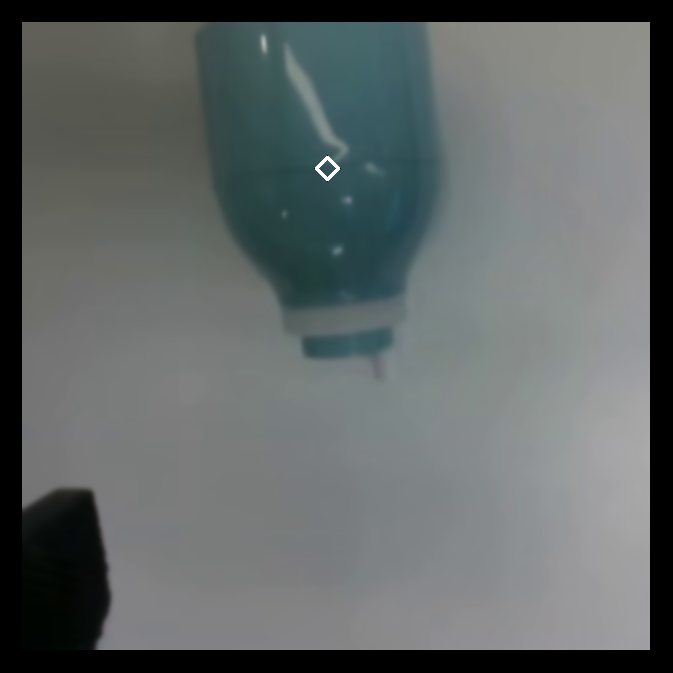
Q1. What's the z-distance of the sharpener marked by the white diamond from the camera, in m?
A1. 0.189 m

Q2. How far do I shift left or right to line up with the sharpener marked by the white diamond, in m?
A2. Left 0.028 m

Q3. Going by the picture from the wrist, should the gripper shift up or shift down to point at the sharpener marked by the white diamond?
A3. Up

